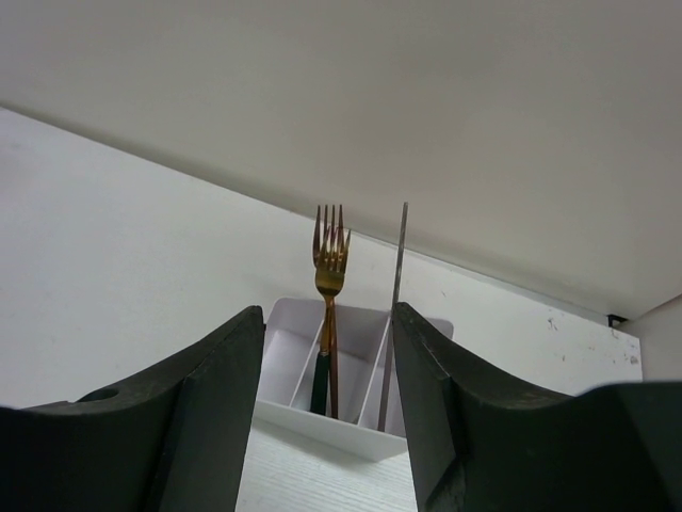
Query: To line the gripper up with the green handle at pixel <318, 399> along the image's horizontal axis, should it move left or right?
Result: Left.
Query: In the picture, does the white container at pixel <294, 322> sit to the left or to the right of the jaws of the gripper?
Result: Left.
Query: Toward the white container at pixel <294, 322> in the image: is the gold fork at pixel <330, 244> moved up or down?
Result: Down.
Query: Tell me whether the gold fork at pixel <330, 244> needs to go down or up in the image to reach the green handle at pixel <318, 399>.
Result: Down.
